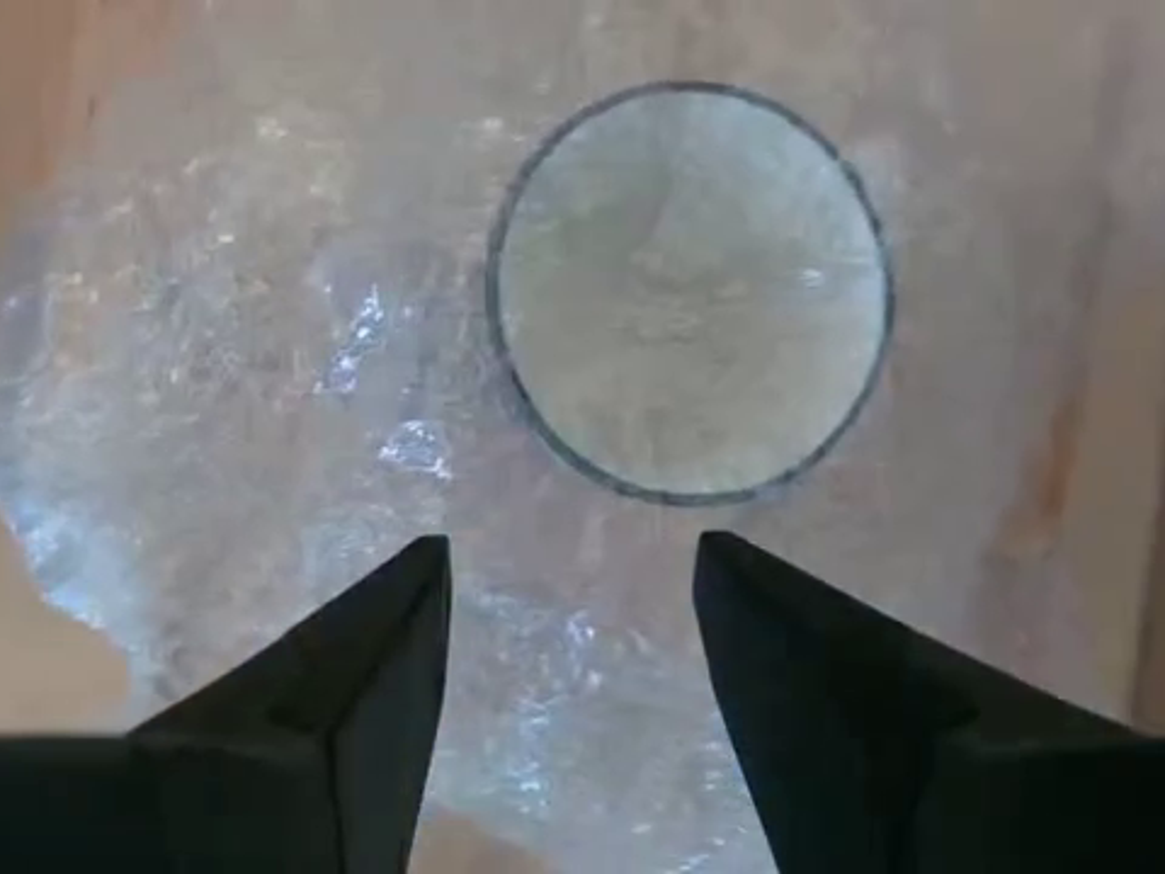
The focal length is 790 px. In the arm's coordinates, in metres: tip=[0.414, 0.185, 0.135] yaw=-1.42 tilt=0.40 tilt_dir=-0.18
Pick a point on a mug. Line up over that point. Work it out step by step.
Mug: at (690, 292)
Where the gripper would land: (483, 504)
Gap right in the picture ~ 0.072 m
Gap up in the picture ~ 0.072 m
Picture right, in the arm's axes = (cos(yaw), sin(yaw)) = (cos(-1.42), sin(-1.42)) = (0.150, -0.989)
Picture up, in the arm's axes = (-sin(yaw), cos(yaw)) = (0.989, 0.150)
Move = gap right * picture right + gap up * picture up = 0.072 * (0.150, -0.989) + 0.072 * (0.989, 0.150) = (0.082, -0.060) m
Goal = tip + move = (0.414, 0.185) + (0.082, -0.060) = (0.496, 0.125) m
Length of the move = sqrt(0.082**2 + (-0.060)**2) = 0.102 m
Lined up already (within 0.02 m)? 0.102 >= 0.02, so no
